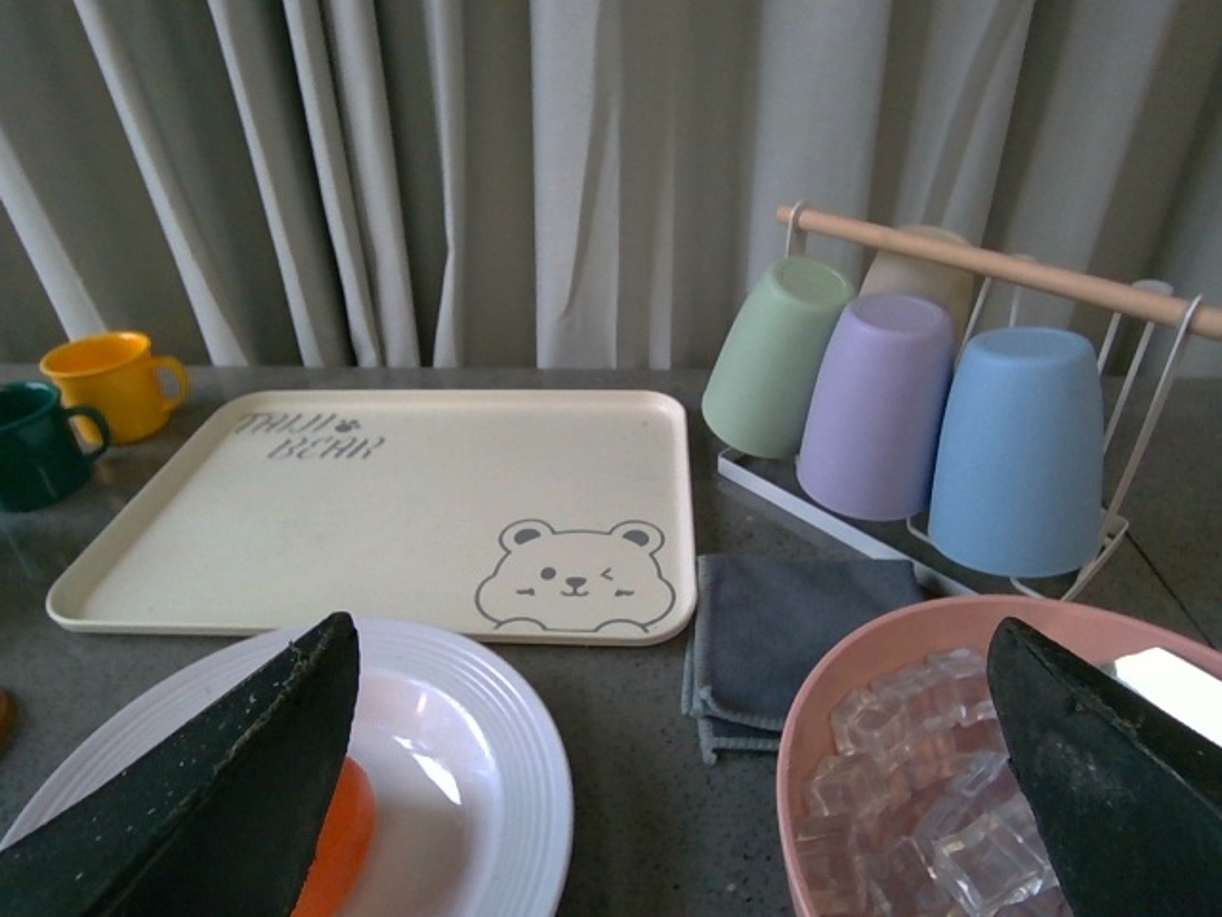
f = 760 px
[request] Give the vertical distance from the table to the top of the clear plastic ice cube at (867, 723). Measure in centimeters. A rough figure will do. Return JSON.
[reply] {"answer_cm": 7}
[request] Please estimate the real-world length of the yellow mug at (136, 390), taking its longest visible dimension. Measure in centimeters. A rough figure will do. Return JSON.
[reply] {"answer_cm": 10}
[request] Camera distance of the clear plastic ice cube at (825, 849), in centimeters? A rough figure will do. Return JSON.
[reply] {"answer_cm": 25}
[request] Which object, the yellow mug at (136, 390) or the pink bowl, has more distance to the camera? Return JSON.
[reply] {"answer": "yellow mug"}
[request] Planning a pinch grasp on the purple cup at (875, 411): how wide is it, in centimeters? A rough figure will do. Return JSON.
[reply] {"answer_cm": 7}
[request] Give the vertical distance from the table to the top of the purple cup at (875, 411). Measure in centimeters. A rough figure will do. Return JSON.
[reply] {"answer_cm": 16}
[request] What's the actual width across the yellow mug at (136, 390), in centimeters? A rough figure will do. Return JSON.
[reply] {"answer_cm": 7}
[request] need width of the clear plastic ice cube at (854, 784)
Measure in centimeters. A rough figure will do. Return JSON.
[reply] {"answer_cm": 2}
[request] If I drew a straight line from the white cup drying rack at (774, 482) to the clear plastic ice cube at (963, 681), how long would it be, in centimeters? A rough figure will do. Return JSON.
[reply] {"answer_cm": 25}
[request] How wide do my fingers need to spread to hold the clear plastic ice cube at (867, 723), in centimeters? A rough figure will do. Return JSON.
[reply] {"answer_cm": 3}
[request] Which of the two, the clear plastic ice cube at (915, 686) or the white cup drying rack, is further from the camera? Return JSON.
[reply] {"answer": "white cup drying rack"}
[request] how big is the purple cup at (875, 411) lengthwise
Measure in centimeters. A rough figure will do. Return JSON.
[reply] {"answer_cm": 12}
